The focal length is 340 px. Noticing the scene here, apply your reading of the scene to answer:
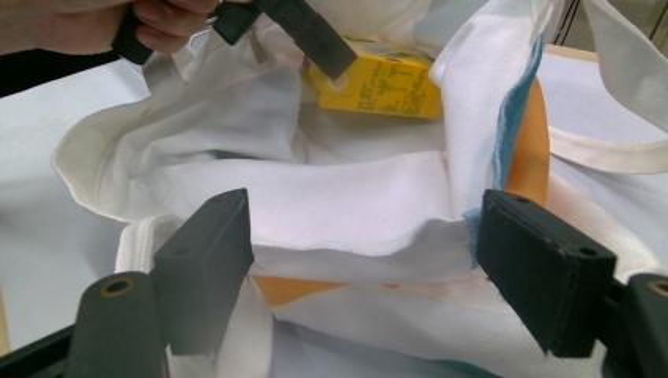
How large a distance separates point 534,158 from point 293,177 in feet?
0.447

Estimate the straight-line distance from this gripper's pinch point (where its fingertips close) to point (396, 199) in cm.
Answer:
9.3

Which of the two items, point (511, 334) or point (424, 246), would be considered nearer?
point (424, 246)

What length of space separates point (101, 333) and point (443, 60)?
0.209m

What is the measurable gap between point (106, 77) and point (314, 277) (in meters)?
0.470

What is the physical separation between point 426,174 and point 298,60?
0.149 metres

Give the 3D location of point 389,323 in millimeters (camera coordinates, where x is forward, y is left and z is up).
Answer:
(159, -27, -63)

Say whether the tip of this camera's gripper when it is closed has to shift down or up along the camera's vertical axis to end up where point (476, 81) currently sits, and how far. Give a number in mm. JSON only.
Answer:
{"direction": "up", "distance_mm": 66}

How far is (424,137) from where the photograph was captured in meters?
0.273

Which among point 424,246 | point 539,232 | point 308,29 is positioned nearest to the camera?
point 539,232

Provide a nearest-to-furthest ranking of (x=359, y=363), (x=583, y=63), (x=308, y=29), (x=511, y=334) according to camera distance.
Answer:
(x=511, y=334) < (x=359, y=363) < (x=308, y=29) < (x=583, y=63)

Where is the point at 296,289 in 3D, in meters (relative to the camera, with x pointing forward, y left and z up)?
(0.161, 0.017, -0.047)

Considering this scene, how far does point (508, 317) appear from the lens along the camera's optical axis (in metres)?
0.143

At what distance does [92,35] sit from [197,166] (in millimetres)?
95

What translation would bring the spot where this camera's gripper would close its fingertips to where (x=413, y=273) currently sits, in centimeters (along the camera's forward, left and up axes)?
(2.4, -2.3, -2.5)

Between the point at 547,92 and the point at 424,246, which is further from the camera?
the point at 547,92

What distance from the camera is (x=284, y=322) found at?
0.617 ft

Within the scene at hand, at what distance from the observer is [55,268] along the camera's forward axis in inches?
9.11

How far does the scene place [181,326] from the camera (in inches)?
2.77

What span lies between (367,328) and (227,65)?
21.5 cm

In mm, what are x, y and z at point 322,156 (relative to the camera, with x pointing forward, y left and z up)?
(266, 8, 26)

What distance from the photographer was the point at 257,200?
207 mm

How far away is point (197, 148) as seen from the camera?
235 millimetres

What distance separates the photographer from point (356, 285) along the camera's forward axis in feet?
0.518

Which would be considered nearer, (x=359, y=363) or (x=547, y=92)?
(x=359, y=363)

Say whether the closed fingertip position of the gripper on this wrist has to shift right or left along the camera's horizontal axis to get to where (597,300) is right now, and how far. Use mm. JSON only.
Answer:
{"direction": "right", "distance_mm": 44}

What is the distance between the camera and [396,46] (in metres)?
0.274
